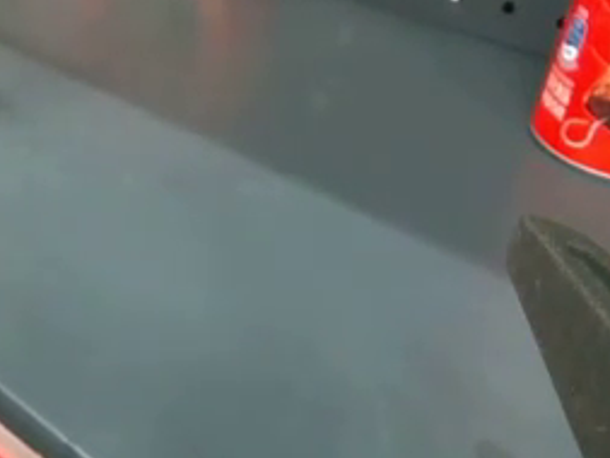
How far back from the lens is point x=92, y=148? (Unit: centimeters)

Its depth is about 29.0cm.

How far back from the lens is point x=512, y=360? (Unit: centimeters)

Its depth is about 23.9cm.

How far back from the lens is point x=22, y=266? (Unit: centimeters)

Its depth is about 23.7cm.

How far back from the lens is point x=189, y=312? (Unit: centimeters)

Its depth is about 23.3cm.

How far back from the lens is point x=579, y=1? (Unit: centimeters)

Its depth is about 30.5cm.

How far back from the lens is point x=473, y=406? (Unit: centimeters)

Its depth is about 22.3cm.

